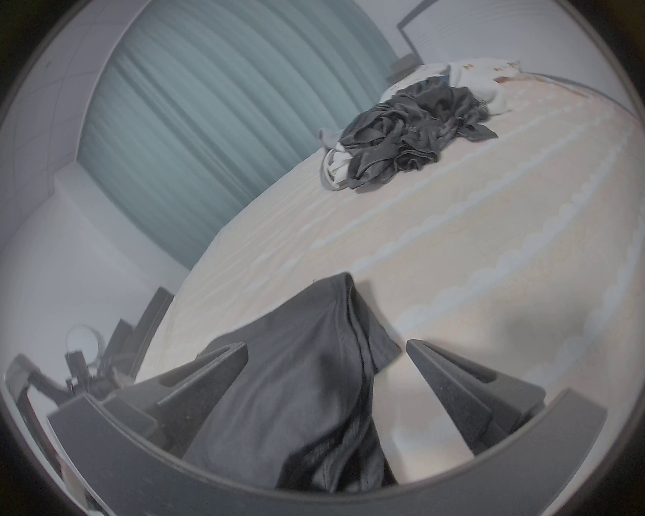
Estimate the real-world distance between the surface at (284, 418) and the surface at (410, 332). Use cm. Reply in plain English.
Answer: The surface at (410, 332) lies at a distance from the surface at (284, 418) of about 11.6 cm.
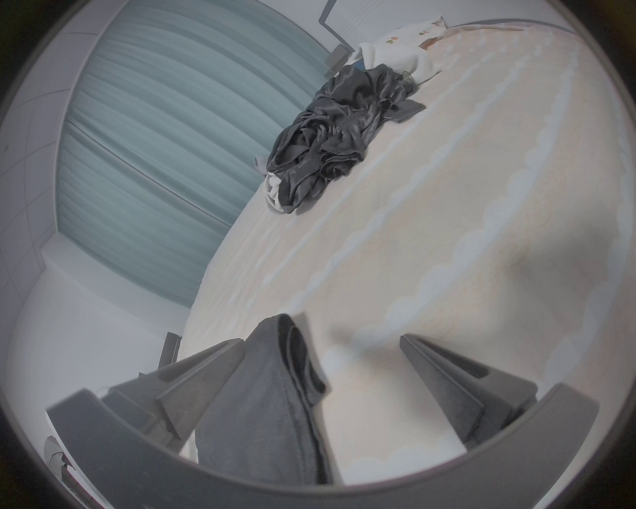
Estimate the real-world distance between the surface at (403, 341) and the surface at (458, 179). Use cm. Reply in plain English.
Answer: The surface at (458, 179) lies at a distance from the surface at (403, 341) of about 11.8 cm.
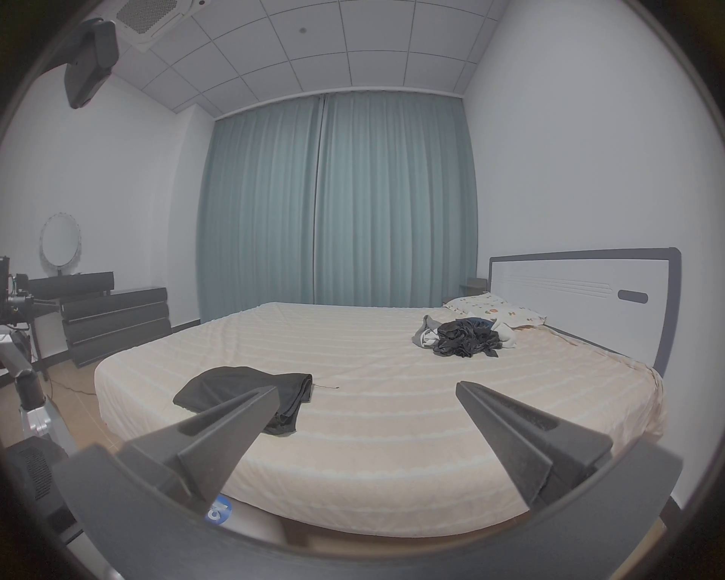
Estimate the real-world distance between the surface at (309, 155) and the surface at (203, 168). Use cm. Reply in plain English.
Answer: The surface at (203, 168) lies at a distance from the surface at (309, 155) of about 155.4 cm.
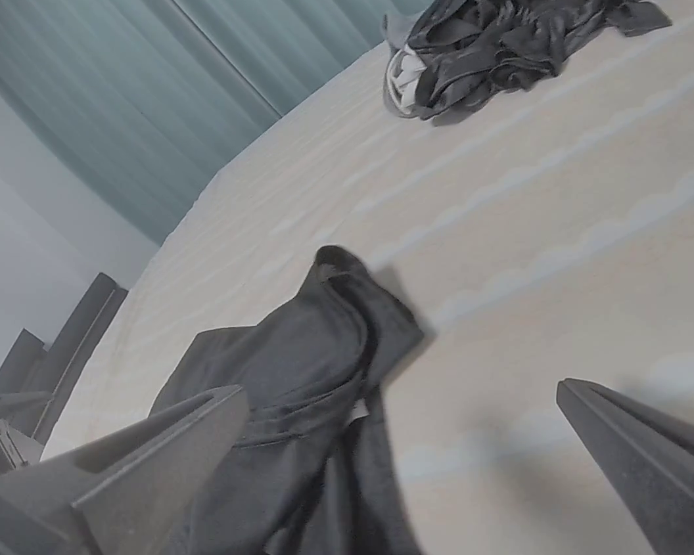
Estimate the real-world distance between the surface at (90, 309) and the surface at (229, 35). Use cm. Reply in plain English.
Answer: The surface at (229, 35) lies at a distance from the surface at (90, 309) of about 198.4 cm.
